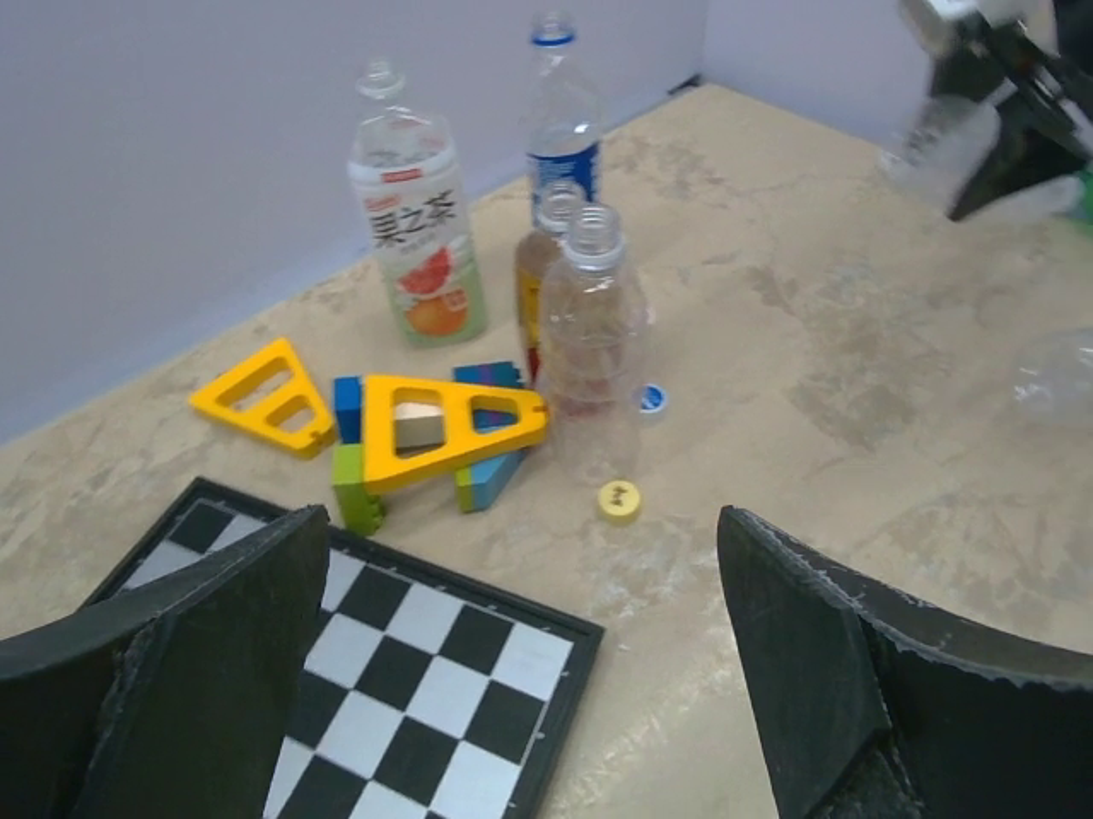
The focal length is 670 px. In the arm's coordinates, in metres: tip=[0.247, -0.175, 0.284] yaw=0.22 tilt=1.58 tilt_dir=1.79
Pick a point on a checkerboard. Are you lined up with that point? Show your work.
Checkerboard: pixel (441, 681)
Going straight down, the gripper lands at: (582, 804)
Error right in the picture ≈ -0.077 m
Error up in the picture ≈ 0.059 m
Picture right, in the arm's axes = (cos(yaw), sin(yaw)) = (cos(0.22), sin(0.22)) = (0.976, 0.218)
Picture up, in the arm's axes = (-sin(yaw), cos(yaw)) = (-0.218, 0.976)
Move = error right × picture right + error up × picture up = -0.077 × (0.976, 0.218) + 0.059 × (-0.218, 0.976) = (-0.088, 0.041) m
Goal = tip + move = (0.247, -0.175) + (-0.088, 0.041) = (0.159, -0.134) m
Distance to move = √((-0.088)² + 0.041²) = 0.097 m
Lined up (within 0.02 m)? 0.097 ≥ 0.02, so no
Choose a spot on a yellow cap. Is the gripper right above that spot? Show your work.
Yellow cap: pixel (620, 499)
Going straight down, the gripper lands at: (582, 804)
Error right in the picture ≈ 0.034 m
Error up in the picture ≈ 0.183 m
Picture right, in the arm's axes = (cos(yaw), sin(yaw)) = (cos(0.22), sin(0.22)) = (0.976, 0.218)
Picture up, in the arm's axes = (-sin(yaw), cos(yaw)) = (-0.218, 0.976)
Move = error right × picture right + error up × picture up = 0.034 × (0.976, 0.218) + 0.183 × (-0.218, 0.976) = (-0.007, 0.186) m
Goal = tip + move = (0.247, -0.175) + (-0.007, 0.186) = (0.240, 0.011) m
Distance to move = √((-0.007)² + 0.186²) = 0.186 m
Lined up (within 0.02 m)? 0.186 ≥ 0.02, so no
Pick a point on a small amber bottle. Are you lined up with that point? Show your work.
Small amber bottle: pixel (530, 256)
Going straight down, the gripper lands at: (582, 804)
Error right in the picture ≈ -0.015 m
Error up in the picture ≈ 0.276 m
Picture right, in the arm's axes = (cos(yaw), sin(yaw)) = (cos(0.22), sin(0.22)) = (0.976, 0.218)
Picture up, in the arm's axes = (-sin(yaw), cos(yaw)) = (-0.218, 0.976)
Move = error right × picture right + error up × picture up = -0.015 × (0.976, 0.218) + 0.276 × (-0.218, 0.976) = (-0.075, 0.266) m
Goal = tip + move = (0.247, -0.175) + (-0.075, 0.266) = (0.172, 0.091) m
Distance to move = √((-0.075)² + 0.266²) = 0.276 m
Lined up (within 0.02 m)? 0.276 ≥ 0.02, so no
